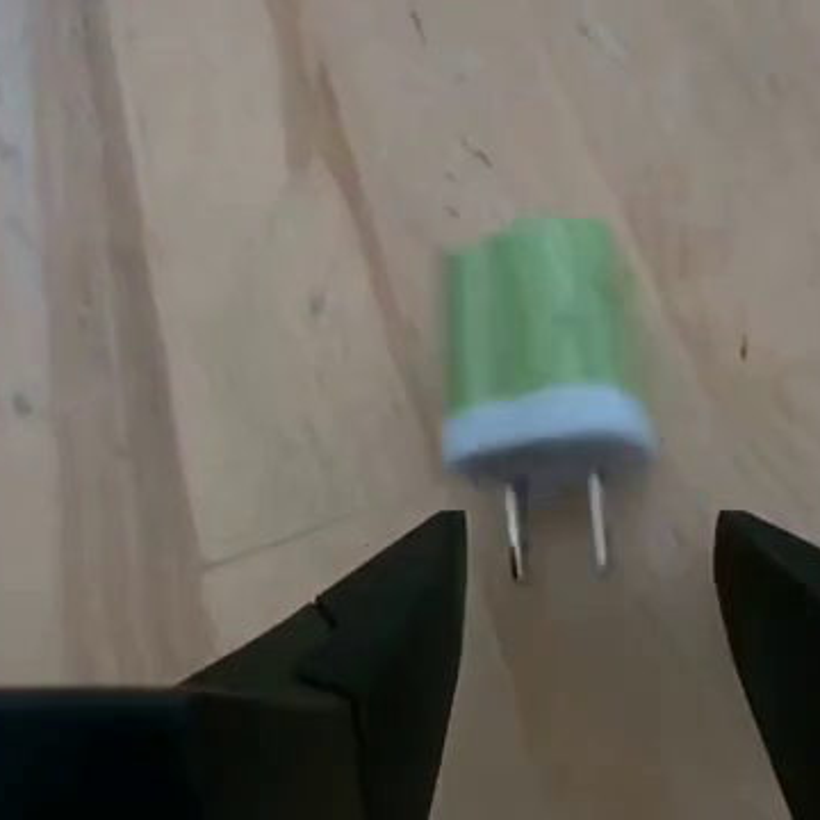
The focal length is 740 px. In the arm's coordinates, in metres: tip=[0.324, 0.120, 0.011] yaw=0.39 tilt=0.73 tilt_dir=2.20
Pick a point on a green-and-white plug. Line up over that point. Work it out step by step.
Green-and-white plug: pixel (547, 424)
Where the gripper would land: (598, 553)
Offset right in the image: about -0.004 m
Offset up in the image: about 0.015 m
Image right, in the arm's axes = (cos(yaw), sin(yaw)) = (cos(0.39), sin(0.39)) = (0.925, 0.380)
Image up, in the arm's axes = (-sin(yaw), cos(yaw)) = (-0.380, 0.925)
Move = offset right * image right + offset up * image up = -0.004 * (0.925, 0.380) + 0.015 * (-0.380, 0.925) = (-0.009, 0.012) m
Target = tip + move = (0.324, 0.120) + (-0.009, 0.012) = (0.315, 0.132) m
Length of the move = sqrt((-0.009)^2 + 0.012^2) = 0.015 m
Lined up already (within 0.02 m)? 0.015 < 0.02, so yes
